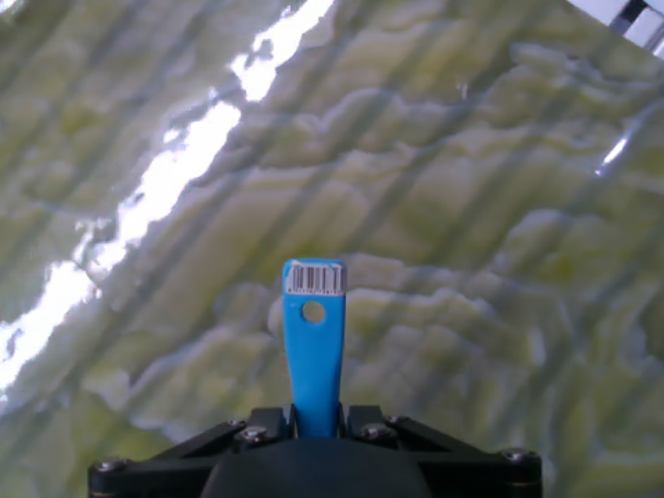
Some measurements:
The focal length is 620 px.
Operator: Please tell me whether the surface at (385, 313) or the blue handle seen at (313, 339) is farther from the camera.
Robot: the surface at (385, 313)
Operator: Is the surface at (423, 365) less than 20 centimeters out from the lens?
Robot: no
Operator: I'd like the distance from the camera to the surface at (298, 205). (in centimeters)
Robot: around 35.4 centimeters
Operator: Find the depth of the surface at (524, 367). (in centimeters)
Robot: around 32.5 centimeters
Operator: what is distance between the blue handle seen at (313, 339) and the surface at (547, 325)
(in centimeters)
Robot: around 20.5 centimeters
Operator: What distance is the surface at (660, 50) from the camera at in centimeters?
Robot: around 33.1 centimeters
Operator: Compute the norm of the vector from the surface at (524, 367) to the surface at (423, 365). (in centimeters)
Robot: around 5.2 centimeters
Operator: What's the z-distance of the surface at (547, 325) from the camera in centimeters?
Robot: around 32.6 centimeters
